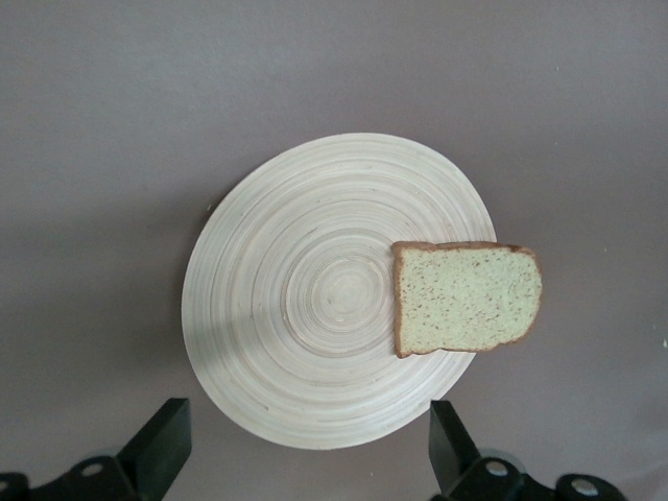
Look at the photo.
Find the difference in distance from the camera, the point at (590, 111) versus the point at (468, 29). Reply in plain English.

My estimate is 2.8 inches.

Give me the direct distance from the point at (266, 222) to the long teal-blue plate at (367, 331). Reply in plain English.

There isn't a long teal-blue plate in this view.

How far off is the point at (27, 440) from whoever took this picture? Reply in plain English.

Depth: 13.0 inches.

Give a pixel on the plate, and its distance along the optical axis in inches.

(303, 303), 14.6 inches

